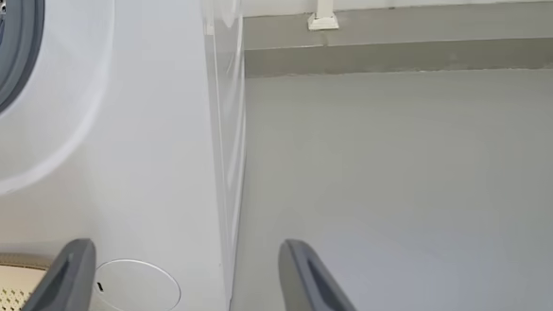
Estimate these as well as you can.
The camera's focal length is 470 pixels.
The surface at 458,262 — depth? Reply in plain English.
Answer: The estimated depth of the surface at 458,262 from the camera is 65.2 cm.
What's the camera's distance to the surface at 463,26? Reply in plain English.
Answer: Measured from the camera, the surface at 463,26 is 121.0 cm away.
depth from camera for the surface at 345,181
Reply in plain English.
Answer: Seen from the camera, the surface at 345,181 lies at a depth of 80.8 cm.
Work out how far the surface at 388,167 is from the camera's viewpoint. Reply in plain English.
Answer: The surface at 388,167 lies at roughly 84.0 cm from the camera.
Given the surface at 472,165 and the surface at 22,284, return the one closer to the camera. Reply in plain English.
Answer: Measured from the camera, the closer of the surface at 472,165 and the surface at 22,284 is the surface at 22,284.
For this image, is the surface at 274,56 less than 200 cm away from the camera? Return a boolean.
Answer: true
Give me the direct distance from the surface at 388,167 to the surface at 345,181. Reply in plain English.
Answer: The vector from the surface at 388,167 to the surface at 345,181 has a length of 8.2 cm.
